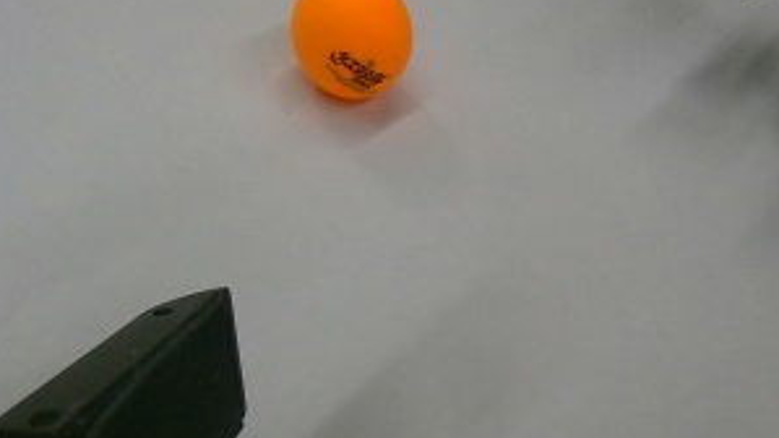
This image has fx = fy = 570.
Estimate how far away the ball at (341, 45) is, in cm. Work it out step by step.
True size ≈ 3.8 cm
Edge pixels: (293, 45), (412, 45)
Apparent size = 412 − 293 = 119 px
Distance from the camera = focal length × true size / apparent size = 570 × 3.8 / 119 = 18.2 cm
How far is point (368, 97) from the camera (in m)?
0.195
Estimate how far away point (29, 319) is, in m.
0.137
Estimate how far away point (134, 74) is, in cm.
18.2
